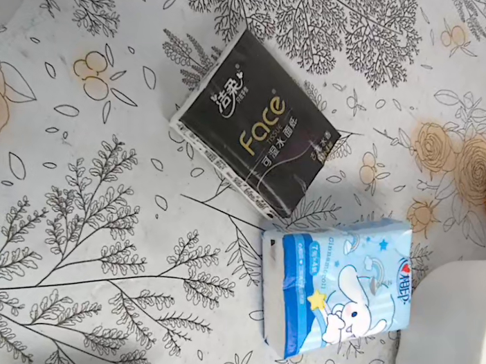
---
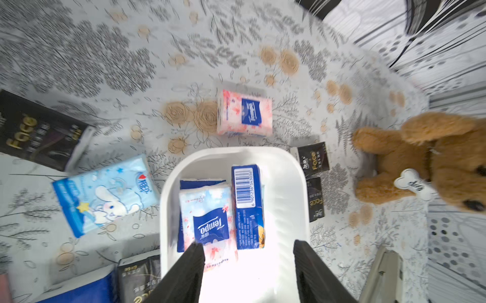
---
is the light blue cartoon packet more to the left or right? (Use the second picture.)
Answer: left
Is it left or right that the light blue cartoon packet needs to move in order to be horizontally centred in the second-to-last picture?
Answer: left
